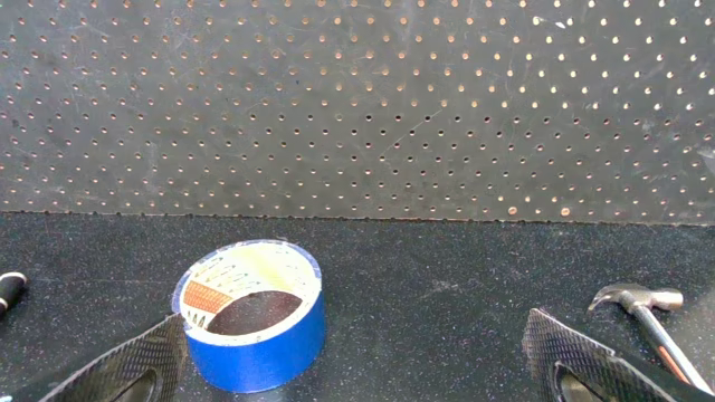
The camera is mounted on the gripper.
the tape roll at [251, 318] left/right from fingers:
79 mm to the left
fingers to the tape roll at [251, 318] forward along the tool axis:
122 mm
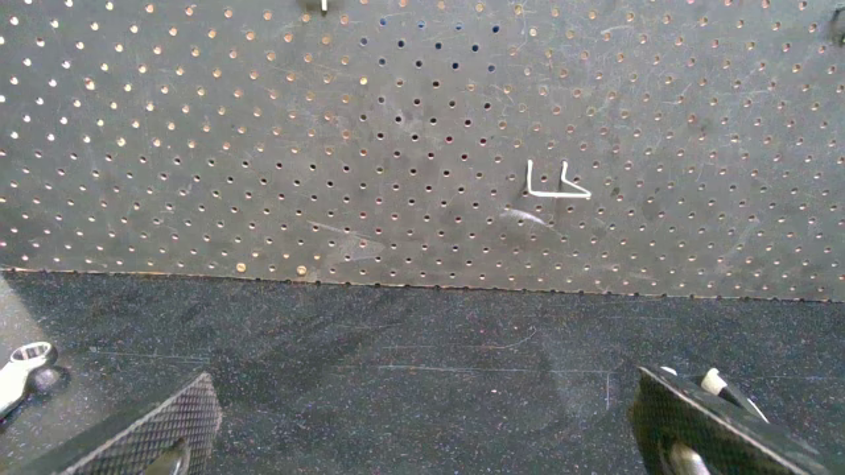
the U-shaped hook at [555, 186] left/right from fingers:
96 mm to the right
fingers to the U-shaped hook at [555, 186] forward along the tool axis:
261 mm
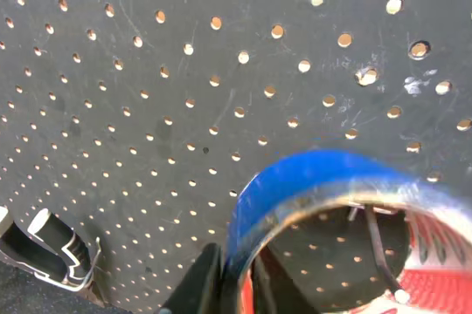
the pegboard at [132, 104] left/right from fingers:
63 mm to the left
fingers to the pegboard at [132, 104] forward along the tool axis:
91 mm
